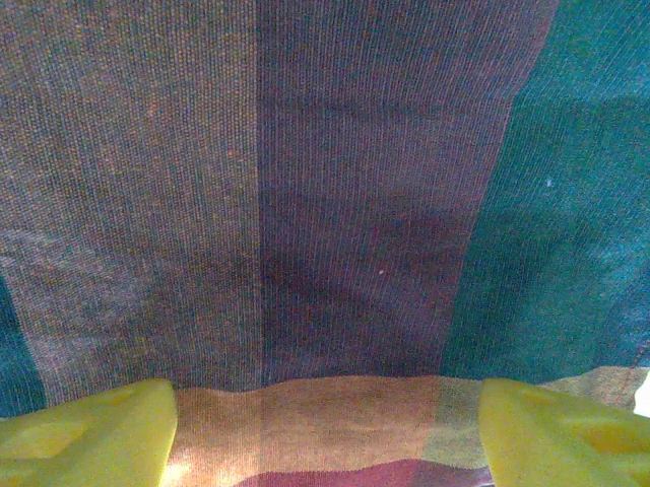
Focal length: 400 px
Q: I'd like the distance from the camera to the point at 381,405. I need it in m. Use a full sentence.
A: The estimated depth of the point at 381,405 from the camera is 0.117 m.
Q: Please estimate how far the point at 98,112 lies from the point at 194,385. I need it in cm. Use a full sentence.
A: The 3D distance between the point at 98,112 and the point at 194,385 comes to 6.9 cm.
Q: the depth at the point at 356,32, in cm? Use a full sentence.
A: Looking through the camera, the point at 356,32 is about 7.2 cm away.
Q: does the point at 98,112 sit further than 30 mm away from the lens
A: yes
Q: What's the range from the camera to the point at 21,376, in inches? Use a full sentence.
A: Measured from the camera, the point at 21,376 is 3.6 in away.
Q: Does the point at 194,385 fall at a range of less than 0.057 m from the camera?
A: no
